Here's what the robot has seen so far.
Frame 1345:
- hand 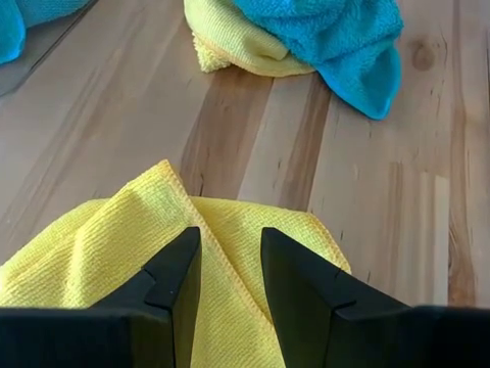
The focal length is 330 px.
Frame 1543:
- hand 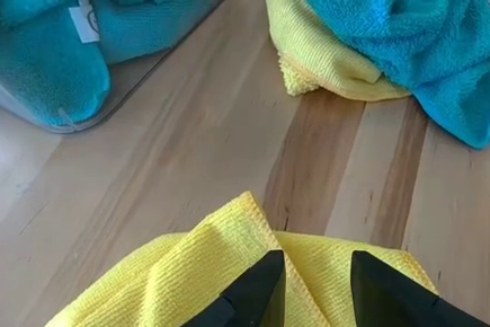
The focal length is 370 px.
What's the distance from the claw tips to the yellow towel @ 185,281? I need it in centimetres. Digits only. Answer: 7.2
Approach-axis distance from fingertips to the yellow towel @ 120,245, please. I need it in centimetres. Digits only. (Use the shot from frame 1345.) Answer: 4.0
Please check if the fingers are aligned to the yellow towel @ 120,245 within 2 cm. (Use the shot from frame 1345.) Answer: no
